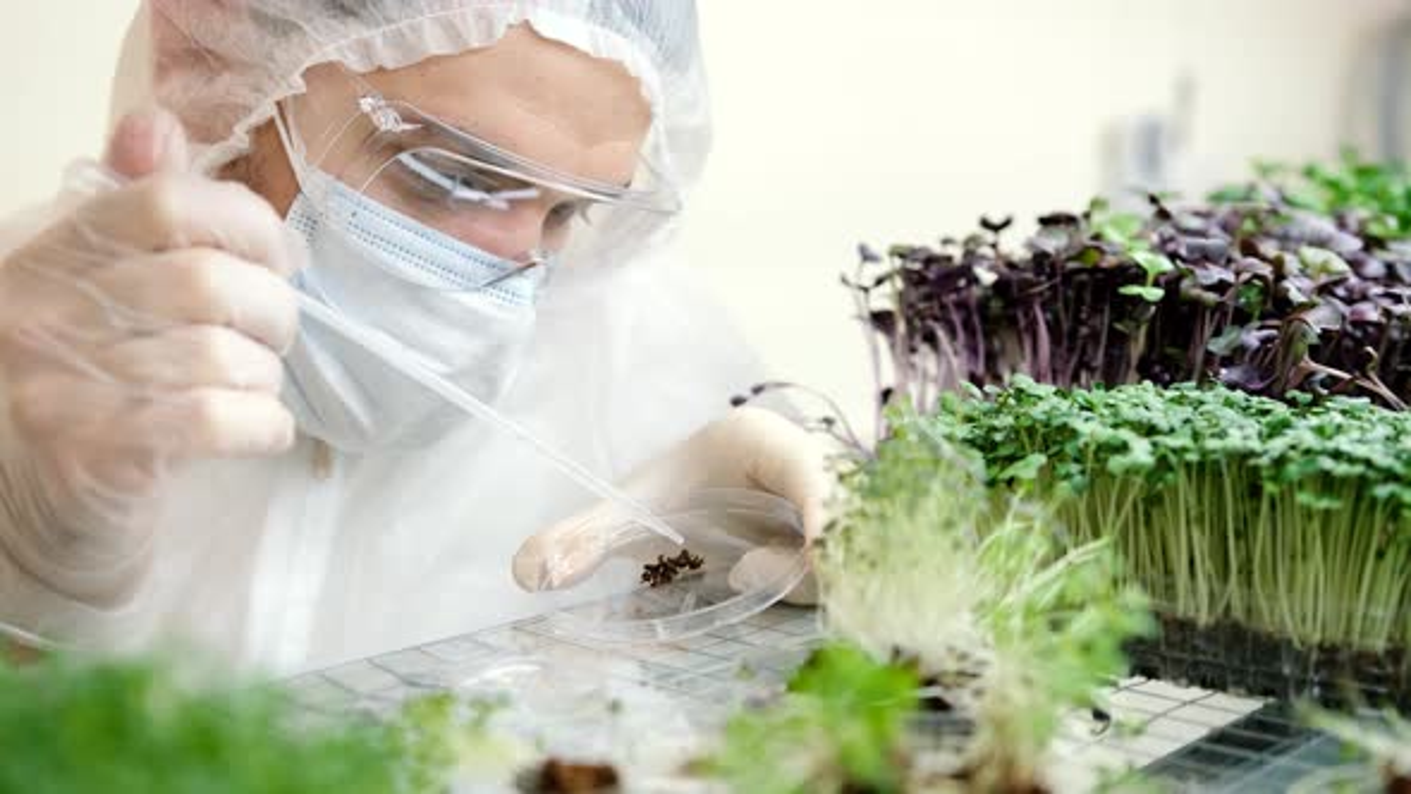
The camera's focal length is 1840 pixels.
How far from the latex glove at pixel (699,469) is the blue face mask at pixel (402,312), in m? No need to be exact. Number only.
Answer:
0.13
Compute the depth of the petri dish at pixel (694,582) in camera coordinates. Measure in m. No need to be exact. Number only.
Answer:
0.69
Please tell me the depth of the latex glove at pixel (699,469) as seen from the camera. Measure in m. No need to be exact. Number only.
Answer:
0.73
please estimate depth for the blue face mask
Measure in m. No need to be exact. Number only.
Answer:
0.69
